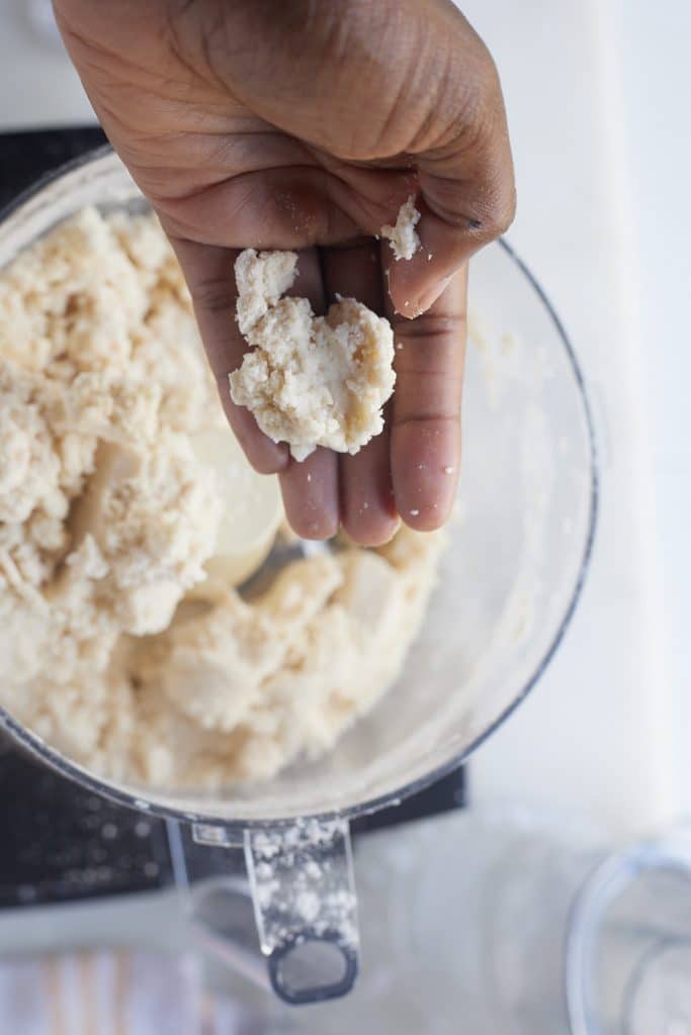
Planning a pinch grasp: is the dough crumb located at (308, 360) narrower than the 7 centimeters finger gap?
yes
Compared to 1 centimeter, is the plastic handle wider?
yes
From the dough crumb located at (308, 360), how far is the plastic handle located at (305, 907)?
16.6 centimeters
